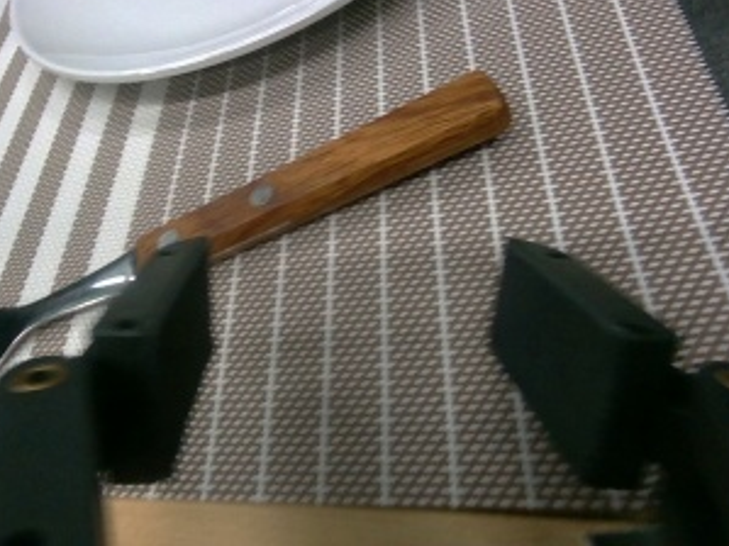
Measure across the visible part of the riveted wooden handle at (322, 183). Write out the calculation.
Actual size: about 1.4 cm
Endpoints: (308, 155), (334, 207)
Apparent size = sqrt((334 - 308)^2 + (207 - 155)^2) = 58 px
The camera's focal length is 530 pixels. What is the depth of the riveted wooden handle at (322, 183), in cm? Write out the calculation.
Distance from the camera = focal length * actual size / apparent size = 530 * 1.4 / 58 = 12.8 cm
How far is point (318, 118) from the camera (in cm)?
15.3
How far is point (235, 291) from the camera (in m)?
0.133
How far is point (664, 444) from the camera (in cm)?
6.5
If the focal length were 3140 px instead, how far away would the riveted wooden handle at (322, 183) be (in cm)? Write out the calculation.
Distance from the camera = focal length * actual size / apparent size = 3140 * 1.4 / 58 = 75.8 cm
